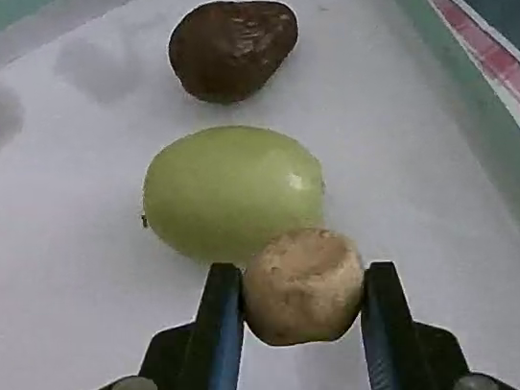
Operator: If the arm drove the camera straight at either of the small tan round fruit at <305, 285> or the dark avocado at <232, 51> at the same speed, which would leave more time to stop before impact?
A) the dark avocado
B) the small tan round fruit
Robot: A)
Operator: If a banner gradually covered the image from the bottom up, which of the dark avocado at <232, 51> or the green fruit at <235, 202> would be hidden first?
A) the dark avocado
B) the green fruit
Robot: B)
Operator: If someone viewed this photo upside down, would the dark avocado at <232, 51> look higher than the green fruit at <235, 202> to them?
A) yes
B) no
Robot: B)
